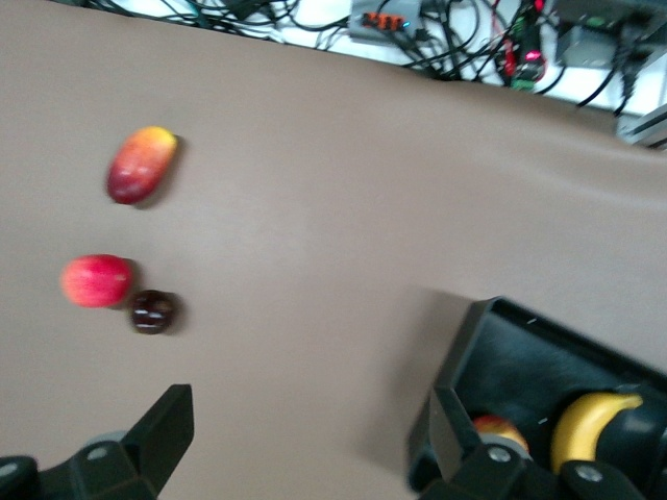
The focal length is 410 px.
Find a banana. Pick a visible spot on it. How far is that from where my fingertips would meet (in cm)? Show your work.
Where the fingertips would meet: pixel (311, 407), depth ≈ 16.4 cm
Banana: pixel (585, 419), depth ≈ 49.1 cm
Ahead = object depth − fingertip depth = 49.1 − 16.4 = 32.7 cm
Right of the fingertips ≈ 31.5 cm
Down from the fingertips ≈ 14.0 cm
Distance = √(ahead² + right² + down²) = √(32.7² + 31.5² + 14.0²) = 47.5 cm
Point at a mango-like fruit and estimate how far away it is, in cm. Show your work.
Location: (142, 160)
Opposite edges: (117, 202), (162, 127)
Size in the image = √((162 − 117)² + (202 − 127)²) = 87 px
Real size ≈ 12.0 cm
Depth = focal length × real size ÷ size in the image = 410 × 12.0 ÷ 87 = 56.6 cm
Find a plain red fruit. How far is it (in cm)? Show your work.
Location: (94, 280)
Opposite edges: (96, 254), (96, 306)
Size in the image = 306 − 254 = 52 px
Real size ≈ 6.9 cm
Depth = focal length × real size ÷ size in the image = 410 × 6.9 ÷ 52 = 54.4 cm
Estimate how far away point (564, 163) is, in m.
0.55
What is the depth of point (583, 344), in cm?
51.1
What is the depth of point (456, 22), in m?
0.57
